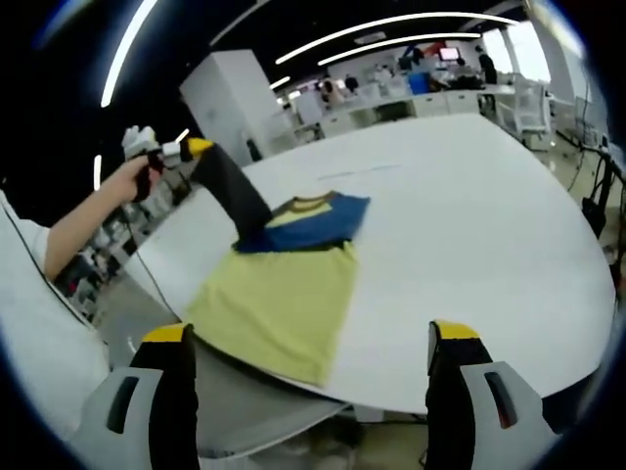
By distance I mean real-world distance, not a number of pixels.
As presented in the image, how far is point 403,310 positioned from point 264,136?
3.171m

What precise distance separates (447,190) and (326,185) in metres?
0.355

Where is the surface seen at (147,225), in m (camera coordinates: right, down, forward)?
(-4.571, -0.257, 4.521)

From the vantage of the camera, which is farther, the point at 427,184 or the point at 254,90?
the point at 254,90

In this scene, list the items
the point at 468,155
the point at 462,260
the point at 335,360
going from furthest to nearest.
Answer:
1. the point at 468,155
2. the point at 462,260
3. the point at 335,360

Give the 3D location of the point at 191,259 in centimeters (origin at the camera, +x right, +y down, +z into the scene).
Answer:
(-40.5, 8.5, 62.3)

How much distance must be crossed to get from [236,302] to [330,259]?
19.7 centimetres

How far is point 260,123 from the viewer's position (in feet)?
9.158

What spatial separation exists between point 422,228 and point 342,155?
0.571 meters

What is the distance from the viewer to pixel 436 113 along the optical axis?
1.667 m

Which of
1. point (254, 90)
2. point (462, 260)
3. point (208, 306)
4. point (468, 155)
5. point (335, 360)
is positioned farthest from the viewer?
point (254, 90)

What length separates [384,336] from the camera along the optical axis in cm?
21.5

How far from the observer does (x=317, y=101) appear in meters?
2.259

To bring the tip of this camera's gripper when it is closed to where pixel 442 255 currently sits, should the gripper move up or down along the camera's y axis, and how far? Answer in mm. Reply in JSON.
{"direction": "up", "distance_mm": 25}

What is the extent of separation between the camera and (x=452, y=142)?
525 millimetres

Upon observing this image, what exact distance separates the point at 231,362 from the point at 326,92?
510.7cm

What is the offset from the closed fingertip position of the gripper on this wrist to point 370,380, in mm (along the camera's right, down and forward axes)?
(54, 103, 51)

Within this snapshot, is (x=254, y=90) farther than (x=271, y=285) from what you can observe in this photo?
Yes

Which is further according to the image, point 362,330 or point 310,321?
point 310,321

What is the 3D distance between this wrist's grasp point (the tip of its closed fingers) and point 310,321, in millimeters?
162

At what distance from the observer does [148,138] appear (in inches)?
10.79

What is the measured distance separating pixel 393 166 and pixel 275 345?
0.531m

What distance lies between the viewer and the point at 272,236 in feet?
1.642

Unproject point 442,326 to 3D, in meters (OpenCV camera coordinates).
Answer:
(0.066, 0.046, 0.081)

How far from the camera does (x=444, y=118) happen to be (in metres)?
0.747

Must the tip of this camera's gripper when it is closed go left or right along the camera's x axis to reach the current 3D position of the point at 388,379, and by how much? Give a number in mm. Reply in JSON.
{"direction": "right", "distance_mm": 73}

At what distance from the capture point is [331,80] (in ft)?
12.298
